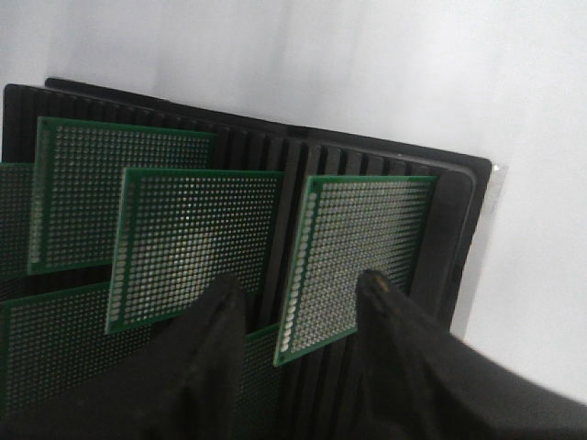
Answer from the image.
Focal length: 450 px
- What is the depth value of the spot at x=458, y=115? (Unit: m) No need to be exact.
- It's about 0.21 m away.
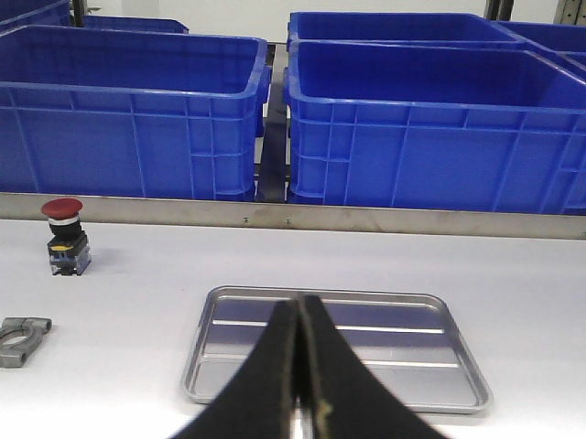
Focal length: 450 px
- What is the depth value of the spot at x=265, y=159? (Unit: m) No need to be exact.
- It's about 0.72 m away.
